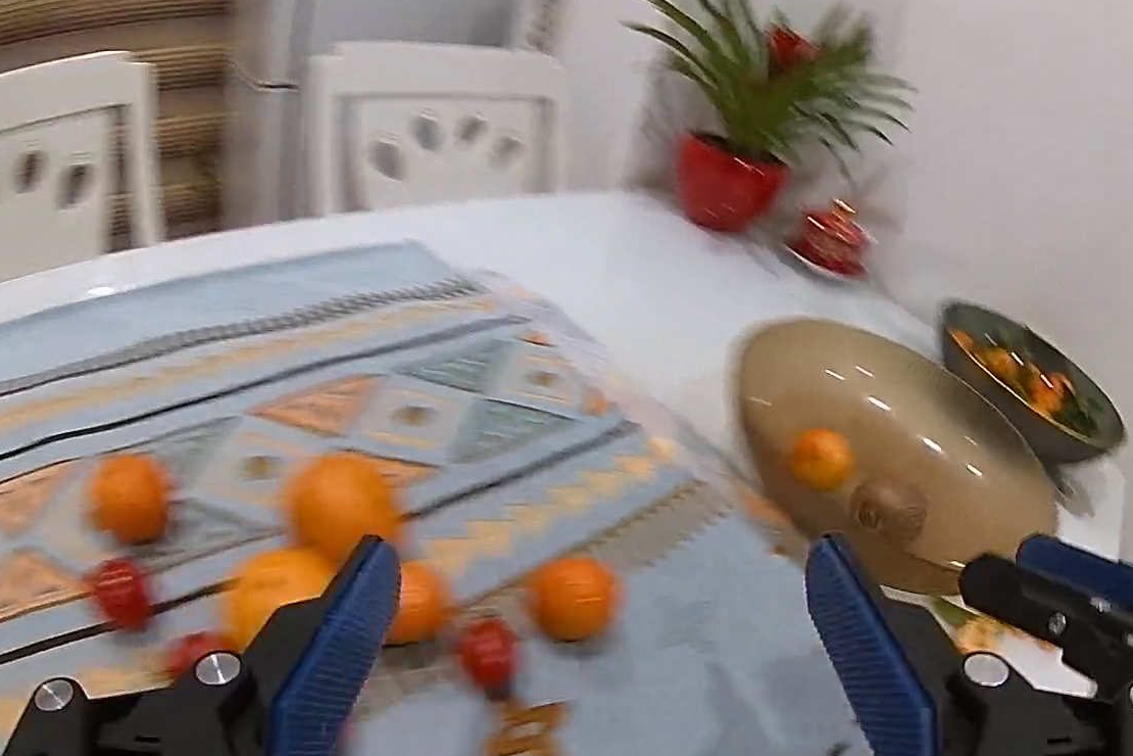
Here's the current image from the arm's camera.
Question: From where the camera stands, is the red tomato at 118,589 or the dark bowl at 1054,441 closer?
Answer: The red tomato.

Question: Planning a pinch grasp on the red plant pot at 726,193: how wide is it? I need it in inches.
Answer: Approximately 5.1 inches.

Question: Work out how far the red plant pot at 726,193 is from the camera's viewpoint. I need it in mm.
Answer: Approximately 786 millimeters.

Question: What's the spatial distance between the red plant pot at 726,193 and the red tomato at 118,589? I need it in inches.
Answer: Approximately 30.2 inches.

